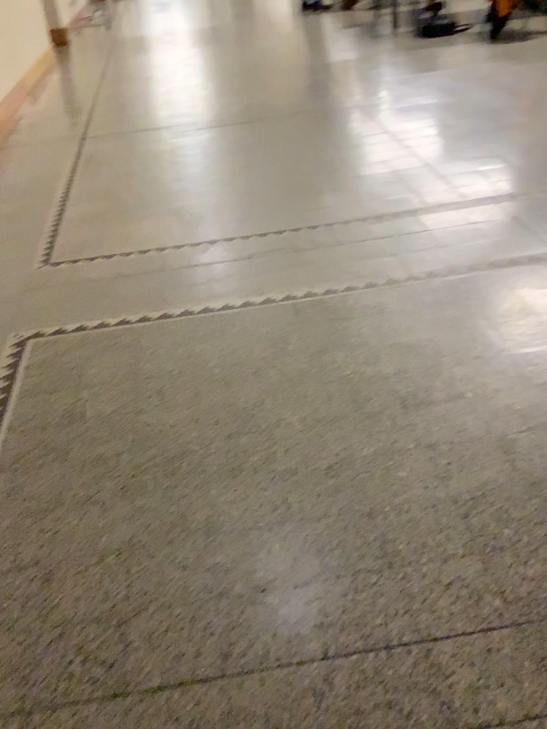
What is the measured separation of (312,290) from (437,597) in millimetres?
1581

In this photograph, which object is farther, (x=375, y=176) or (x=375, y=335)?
(x=375, y=176)

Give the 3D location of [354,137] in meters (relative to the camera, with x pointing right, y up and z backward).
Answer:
(0.52, 1.47, -4.79)

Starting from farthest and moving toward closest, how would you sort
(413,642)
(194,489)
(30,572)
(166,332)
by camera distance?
(166,332) > (194,489) > (30,572) > (413,642)

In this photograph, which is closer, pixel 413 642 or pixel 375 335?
pixel 413 642

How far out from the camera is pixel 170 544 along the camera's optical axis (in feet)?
5.91

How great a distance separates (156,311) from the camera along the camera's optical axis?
291 centimetres

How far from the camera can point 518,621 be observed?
1517 mm

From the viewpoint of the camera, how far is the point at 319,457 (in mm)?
2041

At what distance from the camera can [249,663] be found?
1.49 m

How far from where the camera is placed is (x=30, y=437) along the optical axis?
7.36 ft

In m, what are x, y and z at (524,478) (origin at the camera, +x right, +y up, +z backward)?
(0.64, -0.29, -1.88)

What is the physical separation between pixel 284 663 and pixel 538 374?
4.14 ft

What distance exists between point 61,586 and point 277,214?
8.02 ft

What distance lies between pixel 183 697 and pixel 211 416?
0.96m

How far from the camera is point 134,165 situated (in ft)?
15.4

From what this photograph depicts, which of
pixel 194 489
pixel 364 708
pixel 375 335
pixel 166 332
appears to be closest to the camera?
pixel 364 708

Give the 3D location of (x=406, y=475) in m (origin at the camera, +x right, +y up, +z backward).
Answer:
(0.35, -0.29, -1.94)

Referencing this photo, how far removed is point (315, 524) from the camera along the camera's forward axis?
183 cm

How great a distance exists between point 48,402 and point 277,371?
76 cm

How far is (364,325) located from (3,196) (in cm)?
278

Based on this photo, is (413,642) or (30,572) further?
(30,572)

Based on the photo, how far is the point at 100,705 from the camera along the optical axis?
1.43 metres
